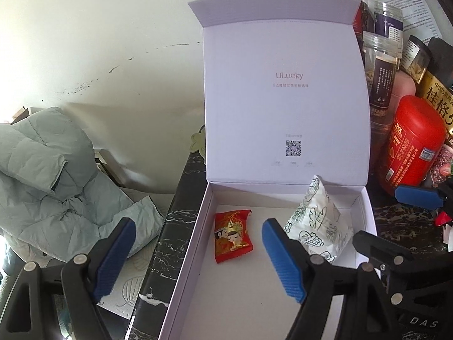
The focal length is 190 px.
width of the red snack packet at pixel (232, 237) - 45 millimetres
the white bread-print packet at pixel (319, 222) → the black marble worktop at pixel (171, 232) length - 211 millimetres
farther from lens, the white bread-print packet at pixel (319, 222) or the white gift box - The white gift box
